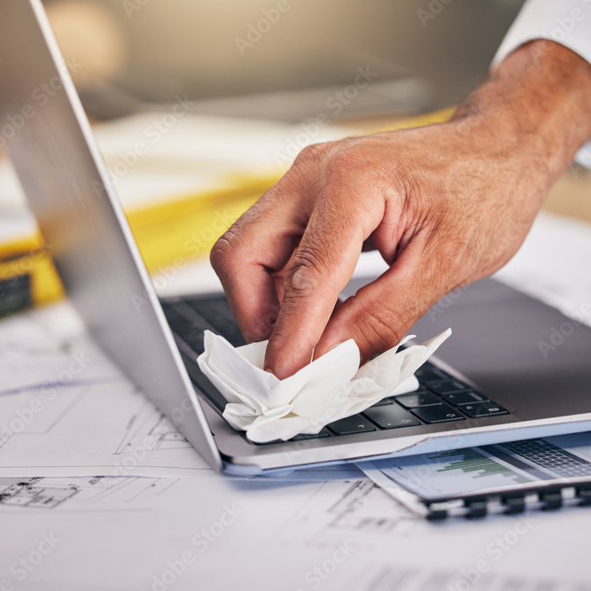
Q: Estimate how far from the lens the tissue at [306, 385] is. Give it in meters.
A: 0.461 m.
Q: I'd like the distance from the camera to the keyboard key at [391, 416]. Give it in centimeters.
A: 48.1 cm.
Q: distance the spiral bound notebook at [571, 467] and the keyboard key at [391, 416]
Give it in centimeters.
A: 7.5 cm.
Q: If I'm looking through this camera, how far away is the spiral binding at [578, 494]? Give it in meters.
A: 0.445 m.
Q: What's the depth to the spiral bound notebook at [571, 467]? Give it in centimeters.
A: 46.4 cm.
